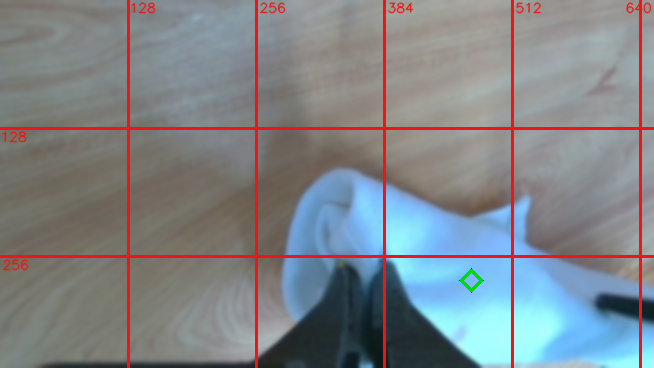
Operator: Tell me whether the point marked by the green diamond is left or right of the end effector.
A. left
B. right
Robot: B.
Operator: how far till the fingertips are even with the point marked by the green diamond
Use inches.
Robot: 0.4 inches
